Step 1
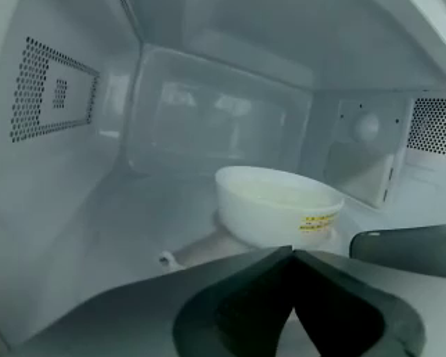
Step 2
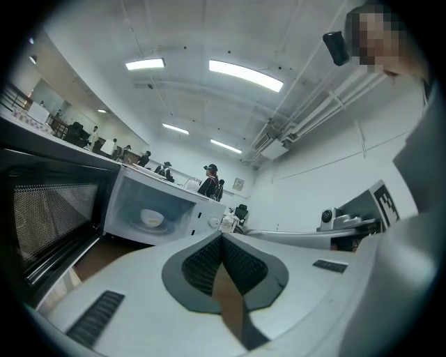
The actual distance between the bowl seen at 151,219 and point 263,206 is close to 130.8 inches.
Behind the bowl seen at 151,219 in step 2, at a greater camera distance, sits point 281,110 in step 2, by 71.8 inches.
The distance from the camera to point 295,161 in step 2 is 92.2 inches.
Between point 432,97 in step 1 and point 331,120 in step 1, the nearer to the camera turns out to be point 432,97 in step 1.
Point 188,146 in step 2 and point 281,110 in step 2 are 155.1 inches apart.
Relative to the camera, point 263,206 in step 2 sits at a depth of 124.8 inches.
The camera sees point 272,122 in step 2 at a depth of 76.9 inches.
